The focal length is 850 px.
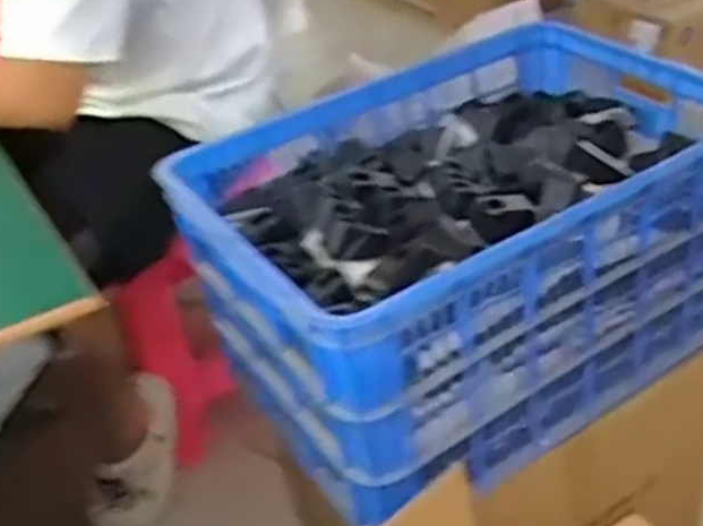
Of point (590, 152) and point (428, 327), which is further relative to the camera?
point (590, 152)

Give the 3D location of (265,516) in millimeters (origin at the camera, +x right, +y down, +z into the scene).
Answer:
(-131, 396, 1367)

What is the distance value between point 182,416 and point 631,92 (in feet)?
2.928

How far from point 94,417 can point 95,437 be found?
32 mm

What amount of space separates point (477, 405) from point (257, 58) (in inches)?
27.27

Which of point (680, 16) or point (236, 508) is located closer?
point (236, 508)

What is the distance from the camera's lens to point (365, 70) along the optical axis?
1.736 metres

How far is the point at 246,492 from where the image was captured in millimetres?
1419

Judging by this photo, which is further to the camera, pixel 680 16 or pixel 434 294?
pixel 680 16

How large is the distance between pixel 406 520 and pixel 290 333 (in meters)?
0.222

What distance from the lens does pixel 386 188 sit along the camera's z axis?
929 mm

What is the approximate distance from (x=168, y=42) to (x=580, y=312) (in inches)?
28.26

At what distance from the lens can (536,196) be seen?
2.921ft

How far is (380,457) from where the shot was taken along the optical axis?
31.23 inches

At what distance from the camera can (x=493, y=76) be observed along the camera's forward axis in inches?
47.60

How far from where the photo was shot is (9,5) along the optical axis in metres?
1.090

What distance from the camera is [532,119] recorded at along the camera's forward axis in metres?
1.063

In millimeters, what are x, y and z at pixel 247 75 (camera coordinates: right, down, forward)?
(-149, -274, 1270)

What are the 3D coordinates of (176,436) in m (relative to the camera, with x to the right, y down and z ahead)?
(-0.283, 0.283, 1.449)

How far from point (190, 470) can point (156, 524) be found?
102mm

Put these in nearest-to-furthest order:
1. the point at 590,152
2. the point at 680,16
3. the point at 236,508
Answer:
the point at 590,152 → the point at 236,508 → the point at 680,16

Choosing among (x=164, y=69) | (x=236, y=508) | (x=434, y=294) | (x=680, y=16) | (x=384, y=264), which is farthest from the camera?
(x=680, y=16)

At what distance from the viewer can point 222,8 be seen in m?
1.317
